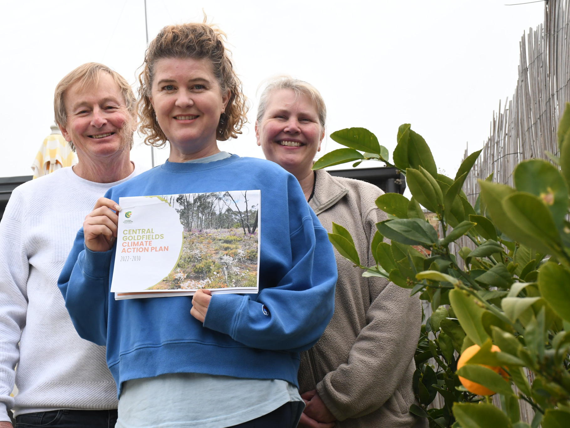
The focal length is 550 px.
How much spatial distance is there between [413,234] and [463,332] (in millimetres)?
317

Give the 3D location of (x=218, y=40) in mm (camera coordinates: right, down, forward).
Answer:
(-166, -431, 1360)

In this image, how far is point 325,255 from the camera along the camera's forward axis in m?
1.24

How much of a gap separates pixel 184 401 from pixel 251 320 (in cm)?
19

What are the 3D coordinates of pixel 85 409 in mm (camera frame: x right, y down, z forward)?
(-532, 520, 1451)

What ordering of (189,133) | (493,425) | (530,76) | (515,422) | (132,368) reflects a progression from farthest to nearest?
(530,76) > (189,133) > (132,368) > (515,422) > (493,425)

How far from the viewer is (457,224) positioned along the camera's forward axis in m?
0.72

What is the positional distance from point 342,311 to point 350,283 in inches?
3.2

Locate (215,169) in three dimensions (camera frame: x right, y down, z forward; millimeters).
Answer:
(-162, -104, 1283)

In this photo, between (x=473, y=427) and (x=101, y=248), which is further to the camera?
(x=101, y=248)

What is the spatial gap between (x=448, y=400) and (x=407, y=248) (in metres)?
0.77

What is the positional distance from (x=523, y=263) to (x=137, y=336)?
0.73 m

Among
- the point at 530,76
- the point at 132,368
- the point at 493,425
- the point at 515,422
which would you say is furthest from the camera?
the point at 530,76

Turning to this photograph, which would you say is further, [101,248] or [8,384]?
[8,384]

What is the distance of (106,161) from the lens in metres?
1.74

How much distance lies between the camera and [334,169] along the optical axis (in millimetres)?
3870

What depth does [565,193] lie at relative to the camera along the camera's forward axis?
375 mm

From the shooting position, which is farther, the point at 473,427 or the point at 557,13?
the point at 557,13

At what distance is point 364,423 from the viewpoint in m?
1.49

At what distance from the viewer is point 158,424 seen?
1003mm

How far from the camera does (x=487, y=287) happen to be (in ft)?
2.26

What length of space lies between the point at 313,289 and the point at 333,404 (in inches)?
17.7

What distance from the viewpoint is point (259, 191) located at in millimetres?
1168
